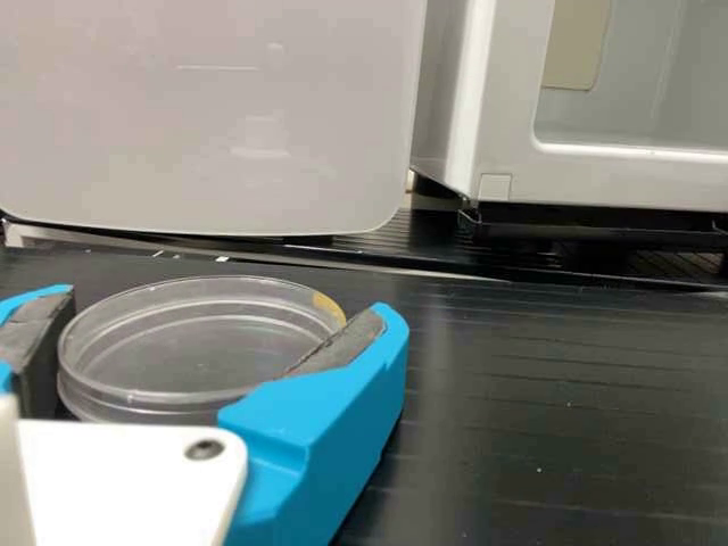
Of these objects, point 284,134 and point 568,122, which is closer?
point 284,134

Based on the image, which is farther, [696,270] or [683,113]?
[683,113]

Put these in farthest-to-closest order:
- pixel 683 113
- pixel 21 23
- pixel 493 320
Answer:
pixel 683 113, pixel 21 23, pixel 493 320

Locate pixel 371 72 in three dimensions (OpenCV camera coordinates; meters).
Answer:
(0.005, -0.122, 0.314)

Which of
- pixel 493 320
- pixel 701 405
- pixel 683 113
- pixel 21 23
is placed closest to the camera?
pixel 701 405

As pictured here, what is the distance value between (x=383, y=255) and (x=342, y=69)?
12.1 cm

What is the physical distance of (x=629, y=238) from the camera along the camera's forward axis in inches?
12.56

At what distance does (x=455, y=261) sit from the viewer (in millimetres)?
343

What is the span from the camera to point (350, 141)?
0.33 metres

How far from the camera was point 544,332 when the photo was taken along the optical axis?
9.14 inches

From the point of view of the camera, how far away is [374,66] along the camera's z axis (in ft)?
1.03

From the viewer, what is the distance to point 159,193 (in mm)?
348

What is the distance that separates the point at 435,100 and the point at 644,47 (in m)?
0.34

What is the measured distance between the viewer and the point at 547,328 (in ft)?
0.77

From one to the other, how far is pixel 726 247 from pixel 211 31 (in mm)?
346

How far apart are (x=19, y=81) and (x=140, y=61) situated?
8.2 centimetres

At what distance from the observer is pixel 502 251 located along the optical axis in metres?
0.36

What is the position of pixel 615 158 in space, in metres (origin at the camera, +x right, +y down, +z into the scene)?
(0.154, -0.069, 0.314)

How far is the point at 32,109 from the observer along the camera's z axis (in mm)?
333

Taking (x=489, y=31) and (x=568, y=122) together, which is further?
(x=568, y=122)

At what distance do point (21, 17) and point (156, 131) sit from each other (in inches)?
4.02

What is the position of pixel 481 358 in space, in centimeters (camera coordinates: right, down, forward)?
(4.8, 3.5, 20.8)

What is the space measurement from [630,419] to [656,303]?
118mm
